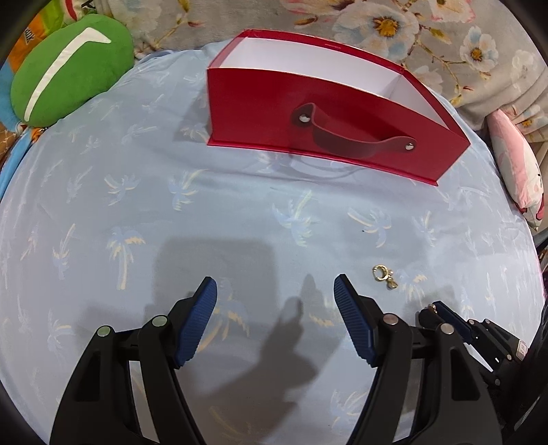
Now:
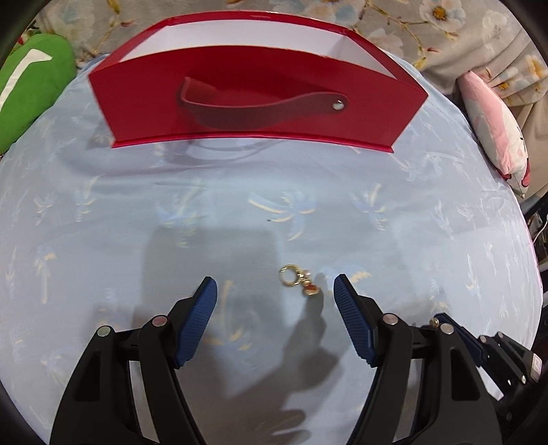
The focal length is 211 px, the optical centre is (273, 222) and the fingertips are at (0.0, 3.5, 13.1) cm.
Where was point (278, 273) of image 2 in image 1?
[372, 270]
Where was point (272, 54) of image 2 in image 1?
[369, 98]
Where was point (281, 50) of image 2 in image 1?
[376, 97]
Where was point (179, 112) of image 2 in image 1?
[288, 129]
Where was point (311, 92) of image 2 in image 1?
[397, 135]
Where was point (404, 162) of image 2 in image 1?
[445, 194]
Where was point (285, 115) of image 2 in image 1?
[376, 150]
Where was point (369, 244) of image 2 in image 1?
[425, 256]
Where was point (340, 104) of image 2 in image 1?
[411, 146]
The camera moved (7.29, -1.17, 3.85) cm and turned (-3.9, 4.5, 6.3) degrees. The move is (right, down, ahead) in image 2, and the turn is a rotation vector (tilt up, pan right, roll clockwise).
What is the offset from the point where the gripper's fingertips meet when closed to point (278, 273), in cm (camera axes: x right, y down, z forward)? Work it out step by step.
Same point in image 1: (372, 270)
Lens distortion: too large to triangulate
Estimated depth ≈ 13.7 cm
Right of the camera = (x − centre x) × depth ÷ focal length = (278 − 273) × 13.7 ÷ 211 = 0.3 cm
Down from the camera = (y − centre y) × depth ÷ focal length = (273 − 222) × 13.7 ÷ 211 = 3.3 cm
From the fingertips = (right, down, depth) − fingertips = (0.3, 3.3, 13.7) − (0.0, 3.5, 13.1) = (0.3, -0.2, 0.6) cm
Is that point where the fingertips would close? maybe
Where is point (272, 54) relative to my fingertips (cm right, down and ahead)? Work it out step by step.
Same point in image 1: (369, 98)
Lens distortion: too large to triangulate
Estimated depth ≈ 11.9 cm
Right of the camera ≈ -0.1 cm
Down from the camera ≈ -12.3 cm
From the fingertips = (right, down, depth) − fingertips = (-0.1, -12.3, 11.9) − (0.0, 3.5, 13.1) = (-0.1, -15.8, -1.2) cm
Is that point where the fingertips would close? no
